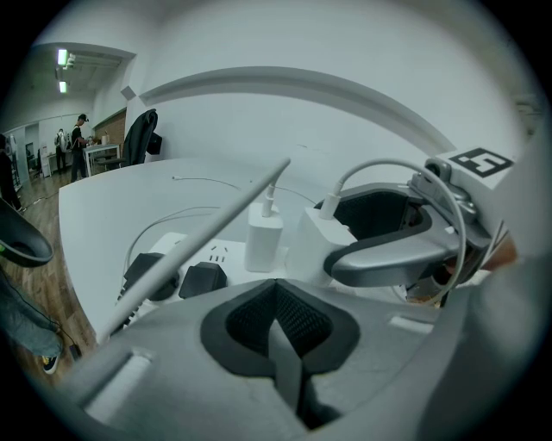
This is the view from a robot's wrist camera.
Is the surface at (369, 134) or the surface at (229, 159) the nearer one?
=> The surface at (369, 134) is closer to the camera.
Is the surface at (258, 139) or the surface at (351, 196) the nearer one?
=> The surface at (351, 196) is closer to the camera.
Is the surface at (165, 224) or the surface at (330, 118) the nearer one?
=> The surface at (165, 224) is closer to the camera.
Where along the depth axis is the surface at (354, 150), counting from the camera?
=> About 81.5 cm.
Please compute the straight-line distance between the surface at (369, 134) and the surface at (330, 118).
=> roughly 31.2 cm
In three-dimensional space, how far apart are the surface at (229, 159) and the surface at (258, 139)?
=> 33.0 cm or so.
